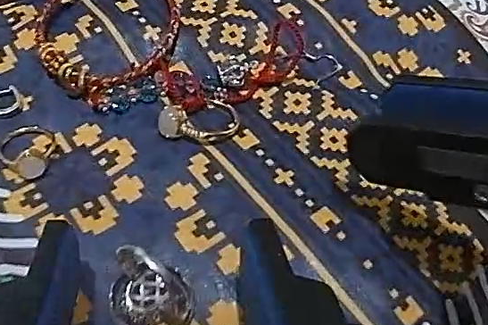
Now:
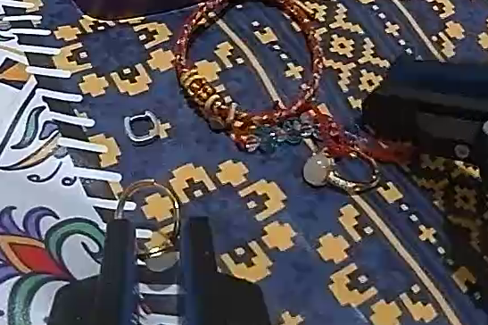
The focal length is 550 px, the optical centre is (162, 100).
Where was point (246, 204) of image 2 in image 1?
[98, 161]
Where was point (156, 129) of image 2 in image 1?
[19, 102]
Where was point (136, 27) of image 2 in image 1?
[5, 11]
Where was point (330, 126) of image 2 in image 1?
[188, 82]
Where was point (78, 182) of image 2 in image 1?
out of view
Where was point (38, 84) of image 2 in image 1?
out of view
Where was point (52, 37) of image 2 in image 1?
out of view
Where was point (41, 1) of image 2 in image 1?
out of view
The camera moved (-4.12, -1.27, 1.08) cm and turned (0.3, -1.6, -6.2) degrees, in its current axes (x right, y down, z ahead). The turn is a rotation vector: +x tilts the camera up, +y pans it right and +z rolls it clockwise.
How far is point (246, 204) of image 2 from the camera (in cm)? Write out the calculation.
In image 1: (98, 161)
Lens distortion: small
Without the rotation = (98, 161) rotated by (-0.3, 1.6, 6.2) degrees = (107, 157)
Disparity in x = 107 - 246 = -139 px
Pixels from centre = 107 - 162 = -55 px
Depth = (focal length * move right - pixels from centre * move ahead) / disparity = (550 * (-4.12) - (-55) * 1.08) / (-139) = (-2266 - (-59.4)) / (-139) = -2206.6 / (-139) = 15.9 cm
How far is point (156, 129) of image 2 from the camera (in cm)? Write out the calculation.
In image 1: (19, 102)
Lens distortion: small
Without the rotation = (19, 102) rotated by (-0.3, 1.6, 6.2) degrees = (36, 90)
Disparity in x = 36 - 156 = -120 px
Pixels from centre = 36 - 162 = -126 px
Depth = (focal length * move right - pixels from centre * move ahead) / disparity = (550 * (-4.12) - (-126) * 1.08) / (-120) = (-2266 - (-136.08)) / (-120) = -2129.92 / (-120) = 17.7 cm
